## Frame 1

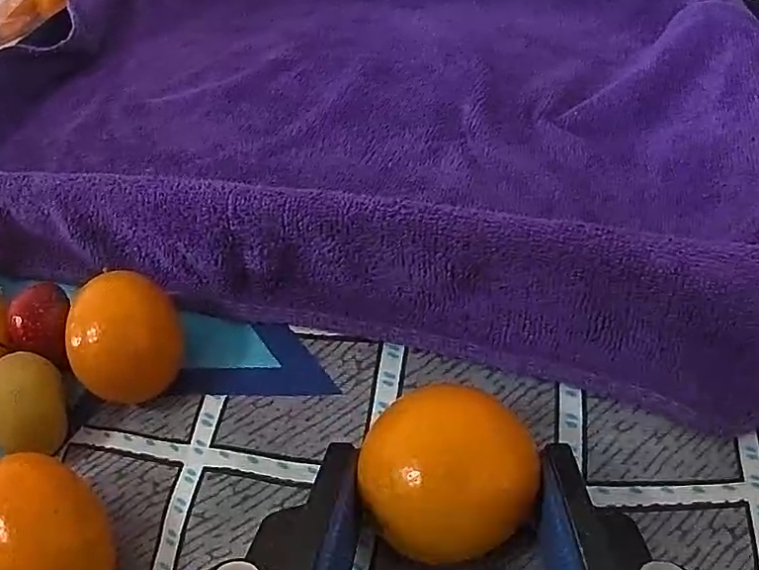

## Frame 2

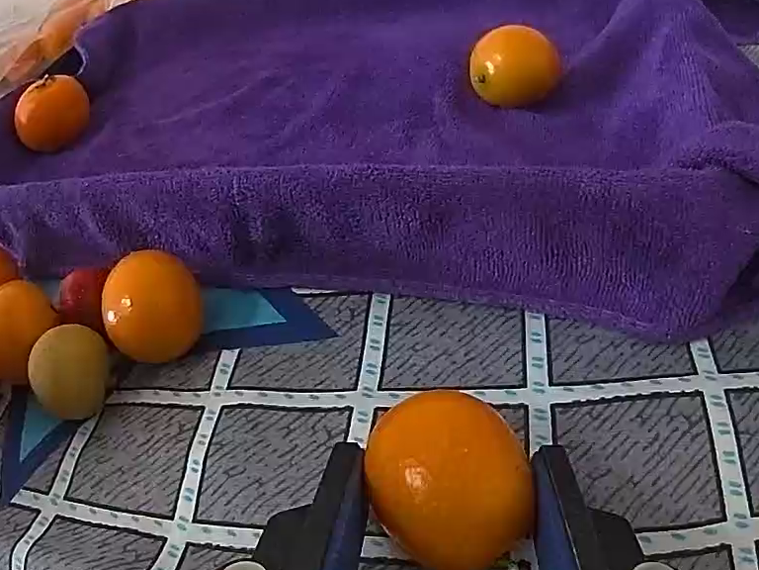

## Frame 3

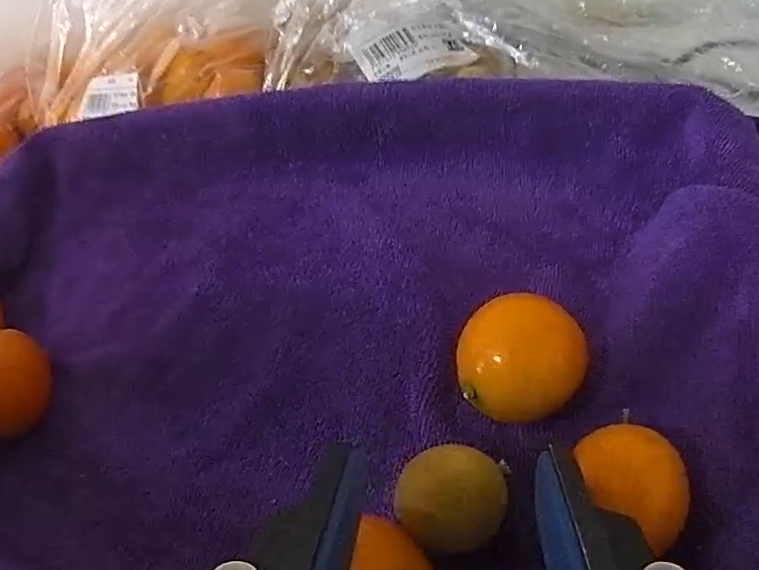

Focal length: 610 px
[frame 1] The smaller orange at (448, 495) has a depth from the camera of 0.10m.
